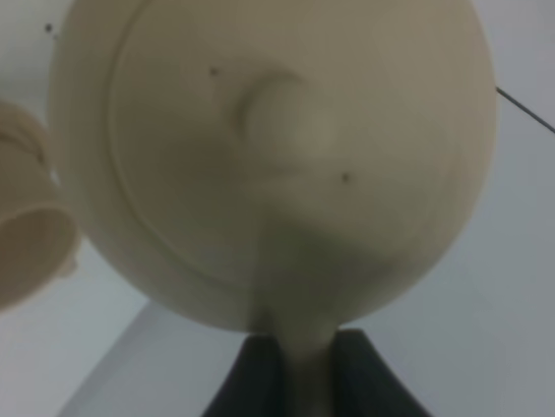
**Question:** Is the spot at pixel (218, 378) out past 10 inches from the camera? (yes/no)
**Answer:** Yes

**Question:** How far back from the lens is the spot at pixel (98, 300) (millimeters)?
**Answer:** 394 millimeters

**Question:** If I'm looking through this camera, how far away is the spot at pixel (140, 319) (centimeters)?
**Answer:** 46.6 centimeters

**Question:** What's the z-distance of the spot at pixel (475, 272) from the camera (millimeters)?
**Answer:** 382 millimeters

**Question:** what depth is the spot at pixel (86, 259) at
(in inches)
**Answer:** 13.6 inches

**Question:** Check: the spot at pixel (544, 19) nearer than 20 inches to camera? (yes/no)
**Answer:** Yes

